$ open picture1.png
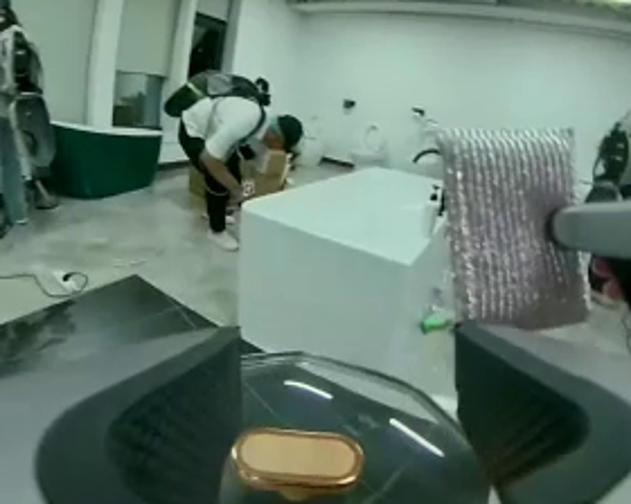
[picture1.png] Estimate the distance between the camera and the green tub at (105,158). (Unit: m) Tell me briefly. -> It's 2.54m away.
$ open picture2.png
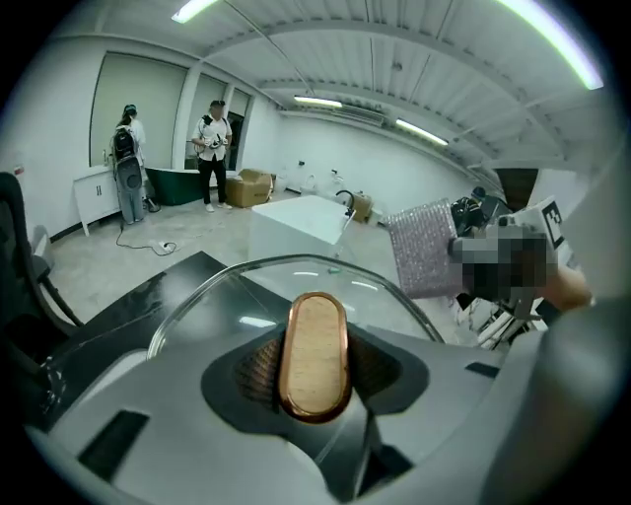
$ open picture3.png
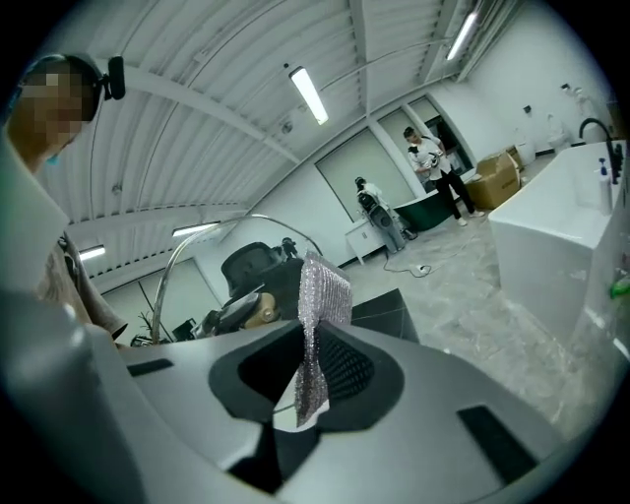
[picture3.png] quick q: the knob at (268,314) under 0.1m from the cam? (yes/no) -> No.
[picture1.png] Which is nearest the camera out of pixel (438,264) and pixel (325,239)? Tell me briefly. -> Pixel (325,239) is closest.
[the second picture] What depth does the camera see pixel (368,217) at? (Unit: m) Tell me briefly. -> Roughly 4.09m from the viewpoint.
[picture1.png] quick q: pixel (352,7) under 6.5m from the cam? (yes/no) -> Yes.
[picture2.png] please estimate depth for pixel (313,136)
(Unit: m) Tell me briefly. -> Estimated at 3.82m.
